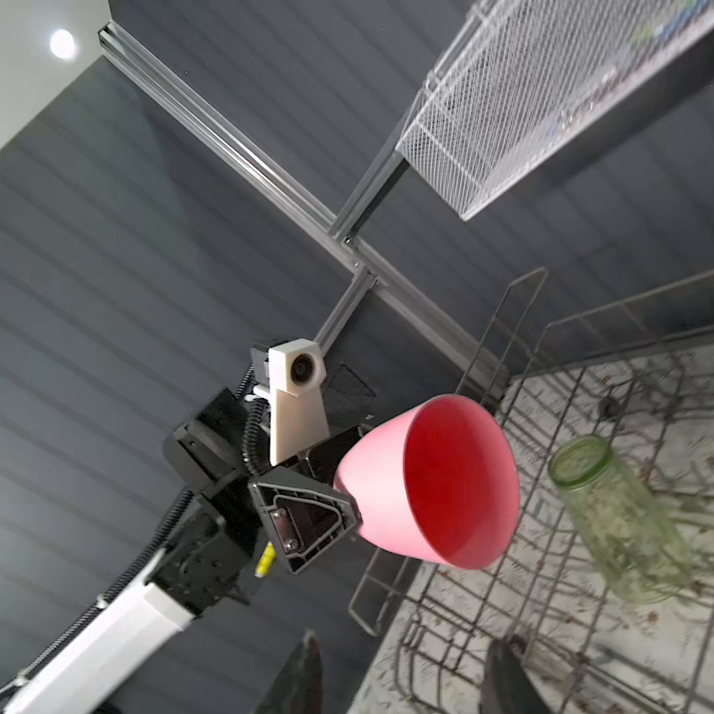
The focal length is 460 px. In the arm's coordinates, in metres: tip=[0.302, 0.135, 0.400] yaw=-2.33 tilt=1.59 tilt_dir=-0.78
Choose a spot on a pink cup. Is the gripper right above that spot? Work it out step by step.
Pink cup: at (427, 475)
Spot straight below the gripper: right of the picture
Offset right in the picture ~ -0.045 m
Offset up in the picture ~ 0.178 m
Picture right, in the arm's axes = (cos(yaw), sin(yaw)) = (cos(-2.33), sin(-2.33)) = (-0.688, -0.725)
Picture up, in the arm's axes = (-sin(yaw), cos(yaw)) = (0.725, -0.688)
Move = offset right * picture right + offset up * picture up = -0.045 * (-0.688, -0.725) + 0.178 * (0.725, -0.688) = (0.160, -0.090) m
Goal = tip + move = (0.302, 0.135) + (0.160, -0.090) = (0.462, 0.045) m
Length of the move = sqrt(0.160**2 + (-0.090)**2) = 0.184 m
Lined up (within 0.02 m)? 0.184 >= 0.02, so no
